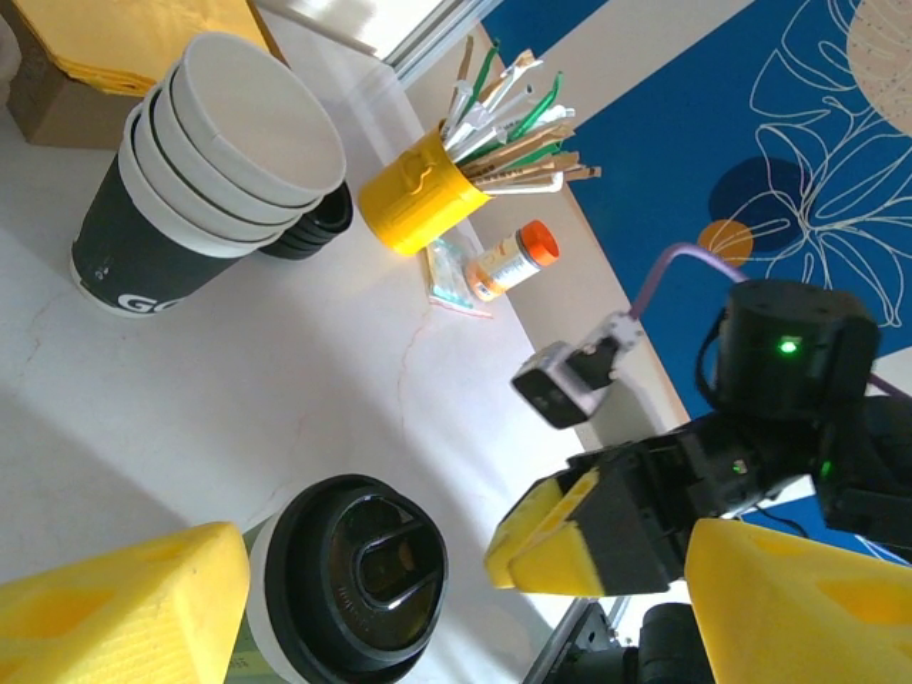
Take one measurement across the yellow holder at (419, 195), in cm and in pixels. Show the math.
Physical size ≈ 8.4 cm
Edge pixels: (392, 163), (444, 231)
Size in pixels = √((444 - 392)² + (231 - 163)²) = 86 px
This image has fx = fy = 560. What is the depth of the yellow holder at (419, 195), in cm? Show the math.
Distance = focal length × physical size / size in pixels = 560 × 8.4 / 86 = 54.7 cm
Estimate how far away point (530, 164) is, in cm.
51.1
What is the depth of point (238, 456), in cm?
35.0
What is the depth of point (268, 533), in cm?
22.4
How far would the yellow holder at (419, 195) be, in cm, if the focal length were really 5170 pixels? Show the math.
Distance = focal length × physical size / size in pixels = 5170 × 8.4 / 86 = 505.0 cm
